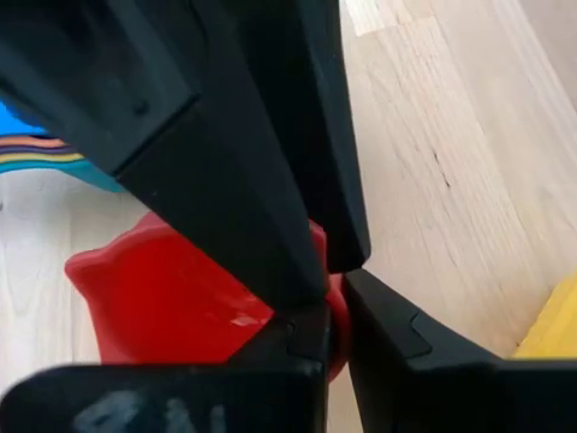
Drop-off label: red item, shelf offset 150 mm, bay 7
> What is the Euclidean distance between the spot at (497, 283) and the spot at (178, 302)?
roughly 139 millimeters
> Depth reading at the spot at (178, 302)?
roughly 104 millimeters
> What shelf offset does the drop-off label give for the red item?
150 mm
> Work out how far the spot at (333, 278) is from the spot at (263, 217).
roughly 32 millimeters
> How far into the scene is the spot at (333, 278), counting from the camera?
roughly 94 millimeters
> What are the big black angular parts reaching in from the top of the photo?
Gripper fingers
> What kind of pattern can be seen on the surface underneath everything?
Light wood grain
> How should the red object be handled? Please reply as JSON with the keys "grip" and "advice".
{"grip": "pinch by the rim", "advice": "Hold it gently but securely, lift it slowly and keep it level."}
